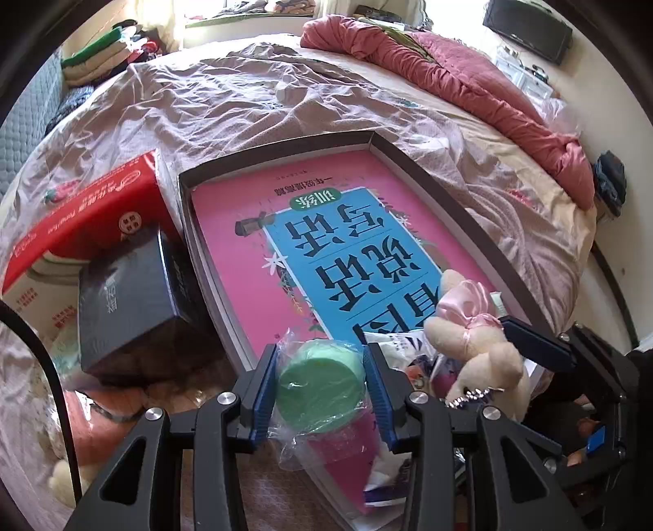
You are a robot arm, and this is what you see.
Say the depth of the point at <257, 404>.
7.7 centimeters
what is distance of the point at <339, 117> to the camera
32.5 centimeters
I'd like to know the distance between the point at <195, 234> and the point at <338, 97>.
38.3 centimeters
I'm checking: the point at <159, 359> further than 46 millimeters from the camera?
yes
